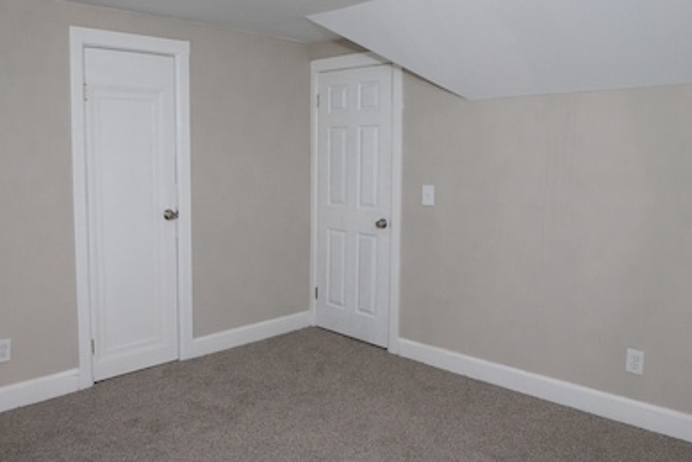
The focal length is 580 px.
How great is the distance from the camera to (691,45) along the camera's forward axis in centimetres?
268

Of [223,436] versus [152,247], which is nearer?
[223,436]

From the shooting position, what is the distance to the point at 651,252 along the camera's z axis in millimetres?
3148

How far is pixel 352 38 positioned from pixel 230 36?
98 cm

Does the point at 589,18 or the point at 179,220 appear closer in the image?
the point at 589,18

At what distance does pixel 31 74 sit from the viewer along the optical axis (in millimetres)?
2984

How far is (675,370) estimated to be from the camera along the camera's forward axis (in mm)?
3140

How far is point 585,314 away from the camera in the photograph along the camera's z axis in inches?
134

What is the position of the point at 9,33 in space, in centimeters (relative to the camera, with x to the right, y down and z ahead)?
(-183, -107, 288)

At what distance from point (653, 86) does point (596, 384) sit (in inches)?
63.2

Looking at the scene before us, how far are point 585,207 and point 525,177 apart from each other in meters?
0.38

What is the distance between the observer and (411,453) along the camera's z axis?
113 inches

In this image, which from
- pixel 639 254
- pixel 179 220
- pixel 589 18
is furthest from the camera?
pixel 179 220

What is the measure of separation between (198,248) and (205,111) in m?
0.95

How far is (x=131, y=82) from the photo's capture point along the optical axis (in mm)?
3446

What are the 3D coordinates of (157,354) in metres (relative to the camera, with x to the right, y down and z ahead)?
(-1.27, 0.82, 3.81)

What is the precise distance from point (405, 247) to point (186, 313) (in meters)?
1.59

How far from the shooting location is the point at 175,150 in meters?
3.73

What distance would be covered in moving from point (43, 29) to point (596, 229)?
128 inches

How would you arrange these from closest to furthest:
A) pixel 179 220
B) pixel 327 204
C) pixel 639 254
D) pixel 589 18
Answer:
1. pixel 589 18
2. pixel 639 254
3. pixel 179 220
4. pixel 327 204

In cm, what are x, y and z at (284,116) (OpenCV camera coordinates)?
(-49, -89, 437)

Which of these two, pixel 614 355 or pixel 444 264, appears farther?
pixel 444 264

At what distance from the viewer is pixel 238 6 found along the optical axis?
3.27 metres
